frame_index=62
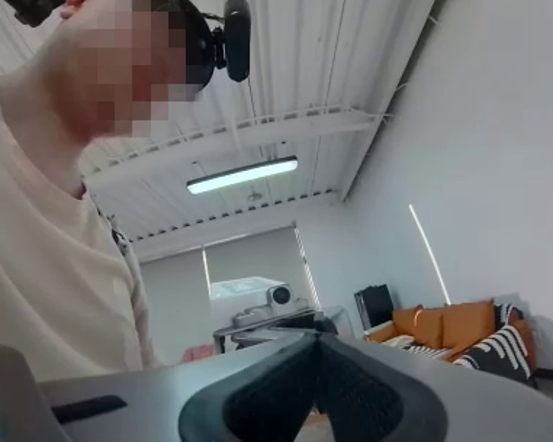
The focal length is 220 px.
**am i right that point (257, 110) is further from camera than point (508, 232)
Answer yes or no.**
yes

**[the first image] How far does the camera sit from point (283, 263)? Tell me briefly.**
Looks like 3.85 metres.

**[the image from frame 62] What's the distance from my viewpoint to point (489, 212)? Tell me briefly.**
1.11 metres from the camera.

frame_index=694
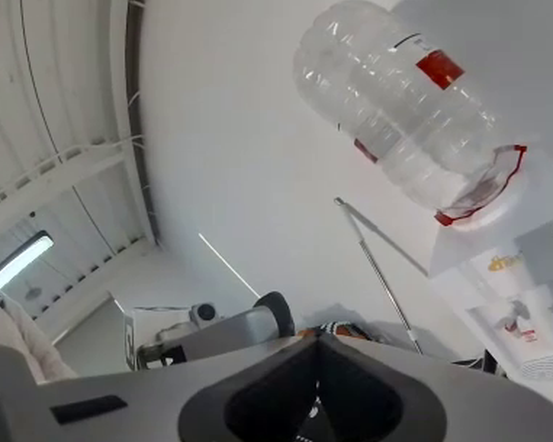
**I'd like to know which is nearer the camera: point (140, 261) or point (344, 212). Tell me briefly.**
I'd say point (344, 212).

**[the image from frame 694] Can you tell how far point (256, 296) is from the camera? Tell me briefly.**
Its depth is about 1.88 metres.

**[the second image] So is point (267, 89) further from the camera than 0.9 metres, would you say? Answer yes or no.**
no

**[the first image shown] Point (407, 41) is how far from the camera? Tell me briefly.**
1.28 metres from the camera.

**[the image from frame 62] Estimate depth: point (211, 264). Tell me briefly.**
Depth: 4.03 metres.

